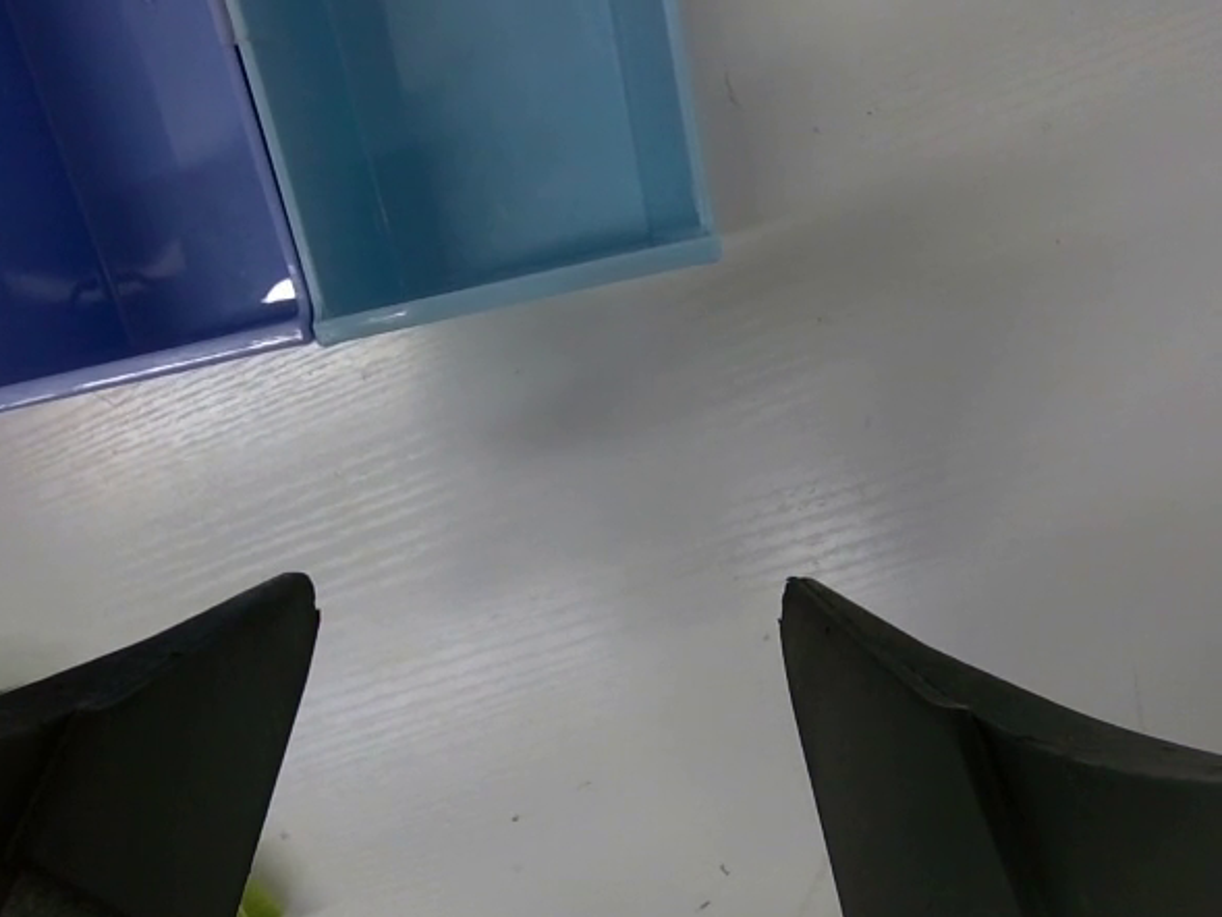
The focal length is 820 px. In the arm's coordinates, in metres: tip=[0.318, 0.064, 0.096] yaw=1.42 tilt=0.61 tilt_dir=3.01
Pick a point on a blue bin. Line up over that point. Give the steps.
Blue bin: at (84, 187)
Going straight down, the gripper lands at: (562, 483)
Error right in the image ~ -0.121 m
Error up in the image ~ 0.079 m
Image right, in the arm's axes = (cos(yaw), sin(yaw)) = (cos(1.42), sin(1.42)) = (0.150, 0.989)
Image up, in the arm's axes = (-sin(yaw), cos(yaw)) = (-0.989, 0.150)
Move = error right * image right + error up * image up = -0.121 * (0.150, 0.989) + 0.079 * (-0.989, 0.150) = (-0.096, -0.108) m
New position = tip + move = (0.318, 0.064) + (-0.096, -0.108) = (0.222, -0.044) m
Distance to move = sqrt((-0.096)**2 + (-0.108)**2) = 0.144 m
Already lined up (within 0.02 m)? 0.144 >= 0.02, so no
